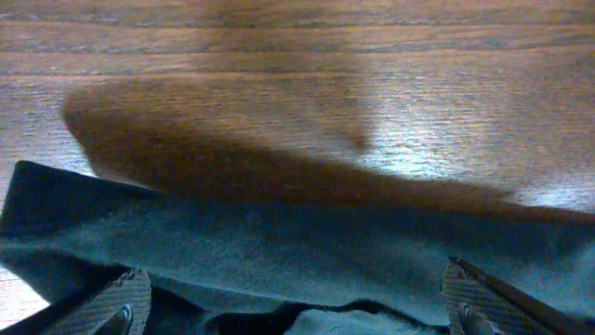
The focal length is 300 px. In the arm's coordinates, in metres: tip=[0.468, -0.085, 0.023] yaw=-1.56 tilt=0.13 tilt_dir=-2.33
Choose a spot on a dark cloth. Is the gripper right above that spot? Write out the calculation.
Dark cloth: pixel (261, 268)
Where the gripper would land: (292, 249)
Offset right in the picture: about -0.011 m
Offset up in the picture: about -0.006 m
Picture right, in the arm's axes = (cos(yaw), sin(yaw)) = (cos(-1.56), sin(-1.56)) = (0.011, -1.000)
Picture up, in the arm's axes = (-sin(yaw), cos(yaw)) = (1.000, 0.011)
Move = offset right * picture right + offset up * picture up = -0.011 * (0.011, -1.000) + (-0.006) * (1.000, 0.011) = (-0.006, 0.011) m
New position = tip + move = (0.468, -0.085) + (-0.006, 0.011) = (0.462, -0.074) m
Distance to move = sqrt((-0.006)^2 + 0.011^2) = 0.013 m
Lined up (within 0.02 m)? 0.013 < 0.02, so yes
